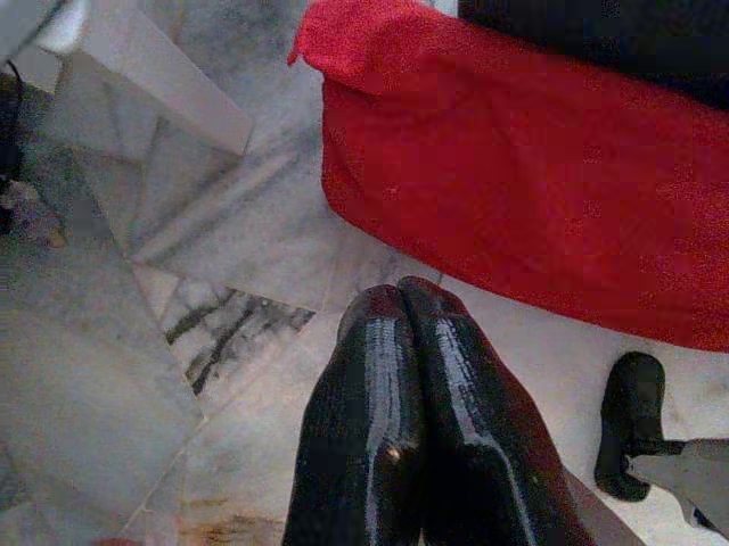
[INFO] closer: the marble floor at [138, 342] or pixel [551, 255]: pixel [551, 255]
[INFO] distance camera to pixel [501, 382]: 6.3 cm
[INFO] est. distance the marble floor at [138, 342] to pixel [501, 382]: 69.5 cm
[INFO] distance camera to pixel [42, 180]: 66.2 cm
[INFO] camera-to-pixel [48, 415] distance: 66.9 cm
[INFO] pixel [108, 137] depth value: 65.4 cm
